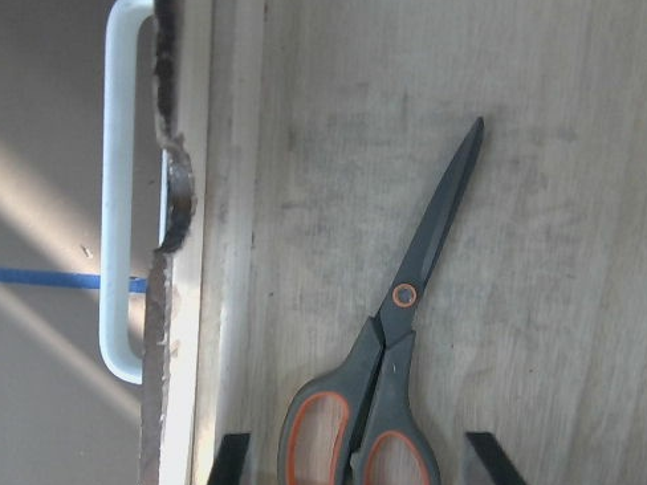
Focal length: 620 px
Operator: Along the approach axis, how far is the small scissors ahead of the jaws in cm? Number only.
Robot: 11.8
Operator: how much to nudge the hand left or right for the small scissors
Report lengths in cm.
Robot: 0.8 right
